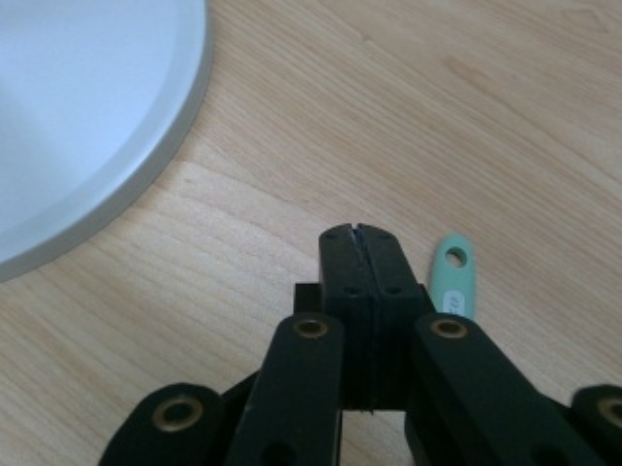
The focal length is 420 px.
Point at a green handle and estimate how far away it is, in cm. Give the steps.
Location: (453, 278)
Opposite edges: (430, 276), (475, 276)
Size in the image = 475 - 430 = 45 px
True size ≈ 1.5 cm
Depth = focal length * true size / size in the image = 420 * 1.5 / 45 = 14.0 cm
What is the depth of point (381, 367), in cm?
8.0
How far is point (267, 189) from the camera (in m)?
0.158
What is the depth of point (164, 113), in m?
0.158
